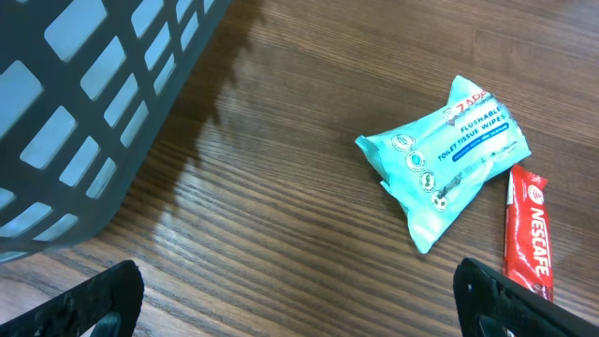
Which is the closer of the two, the surface at [148, 210] or the surface at [533, 48]?
[A] the surface at [148, 210]
[B] the surface at [533, 48]
=> A
How far is the surface at [350, 255] from me, looking through this camera?
[A] 37.7 in
[B] 22.5 in
[C] 13.4 in
[D] 8.0 in
=> D
What's the range from the camera to the surface at [545, 61]?
[A] 1.2 in
[B] 11.6 in
[C] 2.5 in
[D] 5.4 in
=> B
the surface at [230, 143] or the surface at [397, 149] nearer to camera
[A] the surface at [230, 143]
[B] the surface at [397, 149]
=> B
Depth estimate for the surface at [451, 156], please.
[A] 14.4 in
[B] 8.0 in
[C] 4.4 in
=> B
